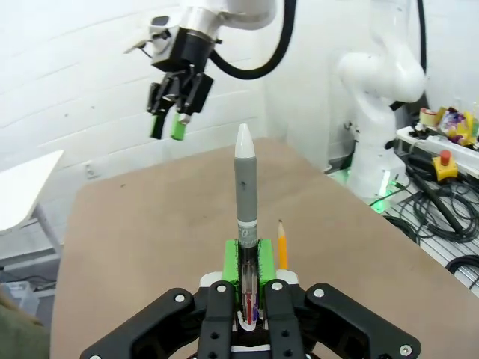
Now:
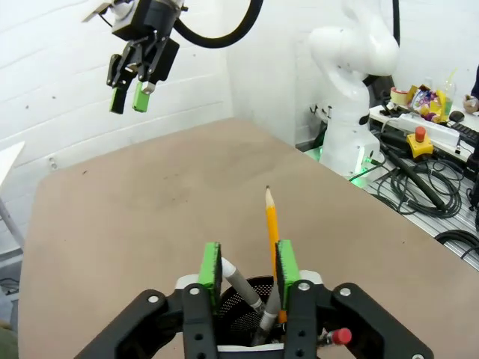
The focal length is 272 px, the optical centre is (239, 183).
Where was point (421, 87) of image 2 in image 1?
[450, 109]
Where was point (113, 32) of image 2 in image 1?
[152, 64]
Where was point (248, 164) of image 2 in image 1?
[276, 186]
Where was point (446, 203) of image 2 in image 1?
[465, 228]
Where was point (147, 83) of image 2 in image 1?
[183, 115]
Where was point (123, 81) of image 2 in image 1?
[162, 110]
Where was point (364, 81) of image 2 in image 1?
[391, 106]
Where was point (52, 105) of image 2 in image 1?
[91, 114]
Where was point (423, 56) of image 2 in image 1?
[455, 74]
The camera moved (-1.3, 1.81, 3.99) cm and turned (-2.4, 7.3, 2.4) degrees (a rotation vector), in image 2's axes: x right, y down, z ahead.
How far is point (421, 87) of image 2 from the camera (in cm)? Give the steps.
In image 1: (450, 109)
Lens distortion: too large to triangulate
Depth ≈ 79.6 cm
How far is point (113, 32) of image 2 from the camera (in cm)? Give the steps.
In image 1: (152, 64)
Lens distortion: too large to triangulate
Depth ≈ 32.8 cm
